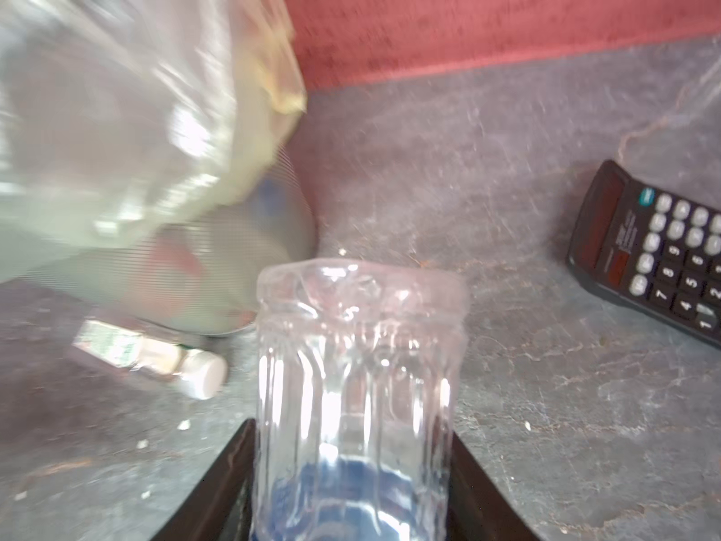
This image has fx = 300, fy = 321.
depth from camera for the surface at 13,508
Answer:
About 29.7cm.
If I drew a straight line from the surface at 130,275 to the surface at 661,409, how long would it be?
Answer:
About 40.9cm.
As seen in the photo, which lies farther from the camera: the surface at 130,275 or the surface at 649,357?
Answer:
The surface at 649,357.
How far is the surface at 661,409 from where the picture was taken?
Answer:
About 26.1cm.
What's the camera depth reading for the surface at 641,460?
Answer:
About 25.0cm.
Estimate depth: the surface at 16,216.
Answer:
About 10.2cm.
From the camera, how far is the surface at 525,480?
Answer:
About 25.4cm.
